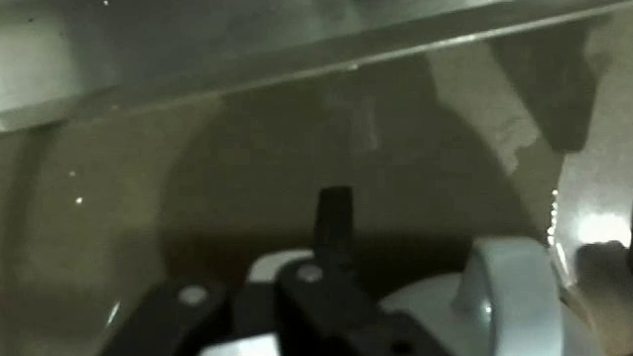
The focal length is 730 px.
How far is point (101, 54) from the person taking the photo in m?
0.339

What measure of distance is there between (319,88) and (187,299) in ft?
0.239

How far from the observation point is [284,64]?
180 mm

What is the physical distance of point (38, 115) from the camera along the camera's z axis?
0.615ft

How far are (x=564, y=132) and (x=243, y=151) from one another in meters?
0.081

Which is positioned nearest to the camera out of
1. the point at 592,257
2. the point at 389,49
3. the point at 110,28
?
the point at 389,49

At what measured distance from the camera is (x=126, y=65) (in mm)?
338

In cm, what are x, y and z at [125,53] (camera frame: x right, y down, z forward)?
(-8.7, -5.8, 33.9)

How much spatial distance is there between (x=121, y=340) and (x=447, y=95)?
0.100 meters

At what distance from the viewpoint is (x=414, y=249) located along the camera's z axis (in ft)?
0.641

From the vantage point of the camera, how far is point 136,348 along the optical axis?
0.108 meters

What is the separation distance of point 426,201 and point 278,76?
0.165 ft

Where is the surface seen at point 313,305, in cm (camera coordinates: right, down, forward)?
(0.0, 2.0, 11.3)

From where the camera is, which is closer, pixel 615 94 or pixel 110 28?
pixel 615 94

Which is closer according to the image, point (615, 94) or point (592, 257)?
point (615, 94)

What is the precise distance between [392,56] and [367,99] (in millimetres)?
12

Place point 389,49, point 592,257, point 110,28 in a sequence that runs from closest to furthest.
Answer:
point 389,49 → point 592,257 → point 110,28

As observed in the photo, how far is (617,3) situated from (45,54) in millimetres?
259

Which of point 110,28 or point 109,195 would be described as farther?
point 110,28

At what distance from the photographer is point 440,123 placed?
0.587 feet

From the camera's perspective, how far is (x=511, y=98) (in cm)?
17.5

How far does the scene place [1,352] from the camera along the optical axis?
0.212 metres

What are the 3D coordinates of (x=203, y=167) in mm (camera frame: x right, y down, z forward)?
(-28, -3, 185)
